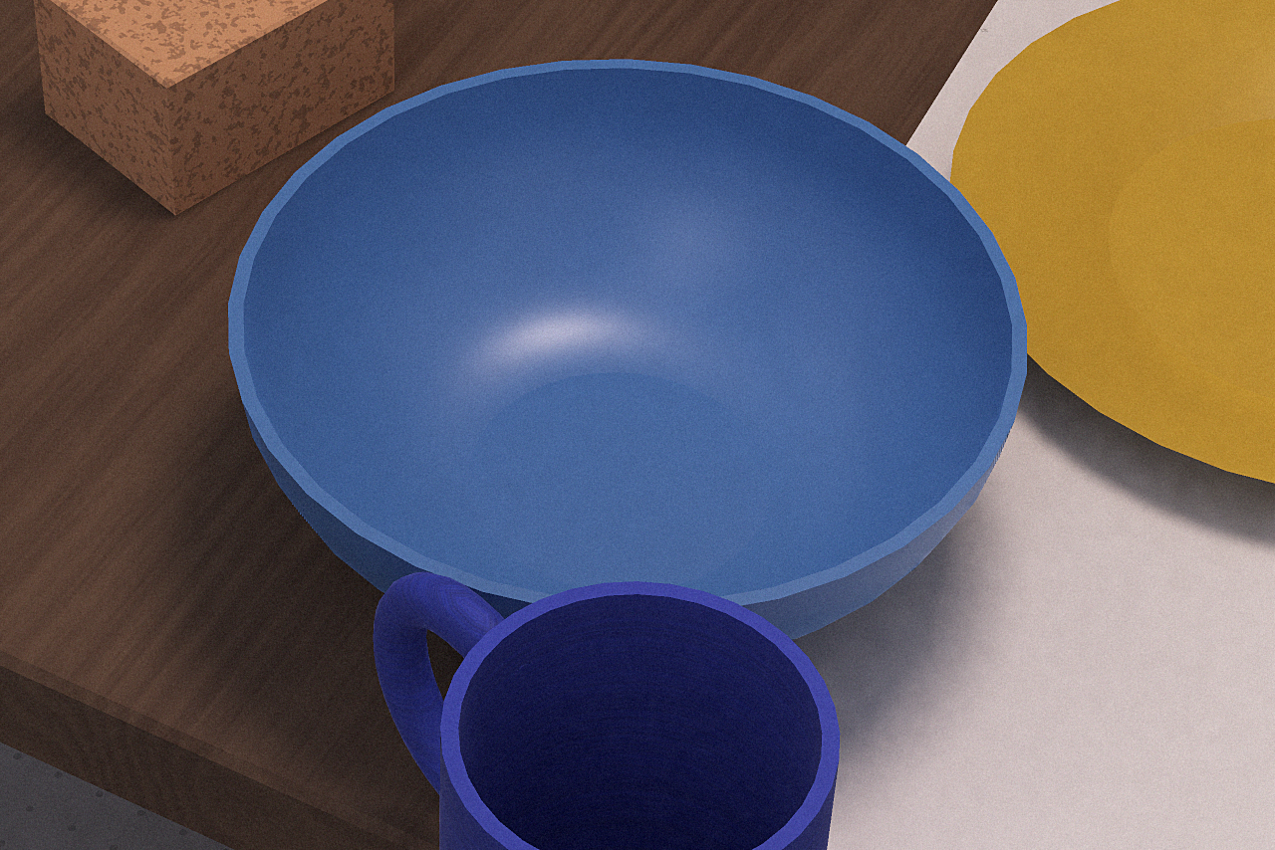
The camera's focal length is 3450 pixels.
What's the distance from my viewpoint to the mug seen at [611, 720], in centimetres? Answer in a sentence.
The mug seen at [611, 720] has a depth from the camera of 61.9 centimeters.

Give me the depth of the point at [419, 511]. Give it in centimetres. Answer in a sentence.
The image puts the point at [419, 511] at a depth of 70.6 centimeters.

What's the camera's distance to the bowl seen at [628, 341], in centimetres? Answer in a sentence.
Seen from the camera, the bowl seen at [628, 341] lies at a depth of 74.4 centimeters.

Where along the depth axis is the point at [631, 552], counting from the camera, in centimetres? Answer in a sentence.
From where the picture was taken, the point at [631, 552] is about 70.2 centimeters away.

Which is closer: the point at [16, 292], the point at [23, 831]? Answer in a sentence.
From the camera's viewpoint, the closer of the point at [16, 292] and the point at [23, 831] is the point at [16, 292].

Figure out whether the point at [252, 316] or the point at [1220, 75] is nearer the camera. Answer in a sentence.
Of the point at [1220, 75] and the point at [252, 316], the camera is closer to the point at [252, 316].

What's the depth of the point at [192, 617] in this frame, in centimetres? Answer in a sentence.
From the lens, the point at [192, 617] is about 69.1 centimeters away.

